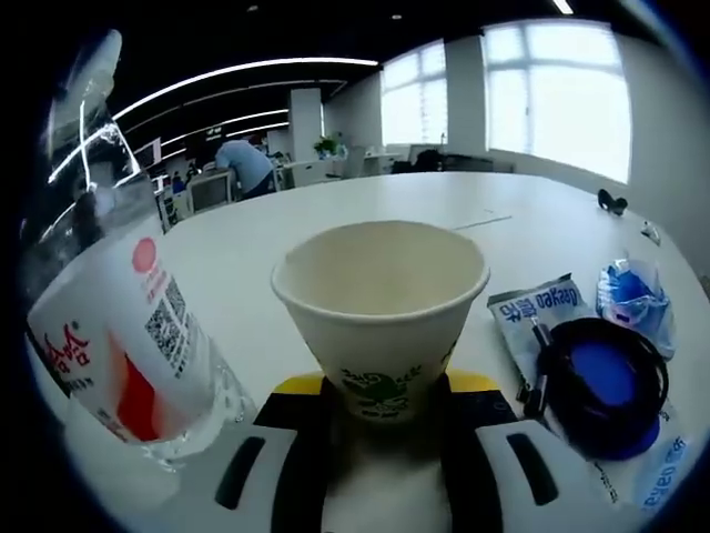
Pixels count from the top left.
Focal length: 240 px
Q: How far from the spot at pixel (468, 325) is the blue shirt at (246, 164), in mm? A rough figure will do. Write numbers in words.
A: two thousand three hundred seventy millimetres
Q: Let me know the depth of the blue shirt at (246, 164). Measure in mm. A rough figure will do. Write numbers in words.
A: one thousand eight hundred six millimetres
Q: In this picture, how far from the camera is the spot at pixel (330, 223), in mm? A rough figure will do. Write numbers in words.
A: three hundred seventy-one millimetres
Q: Depth estimate for the spot at pixel (231, 182), please. Measure in mm. A rough figure will do. Write numbers in words.
A: one thousand seven hundred seventy-three millimetres
Q: From the camera's point of view, is the spot at pixel (452, 259) or the spot at pixel (499, 123) farther away?
A: the spot at pixel (499, 123)
Q: Depth reading at the spot at pixel (468, 325), in mm? A rough figure will do. Write numbers in words.
A: one hundred sixty-one millimetres
Q: How far off is the spot at pixel (434, 327) from whoever took this picture, in mm? A rough figure will do. Write numbers in words.
A: sixty-three millimetres
Q: How far away from the viewer does the spot at pixel (534, 295) sit, in mm? A rough figure will do. Write numbers in words.
A: one hundred fifty-one millimetres
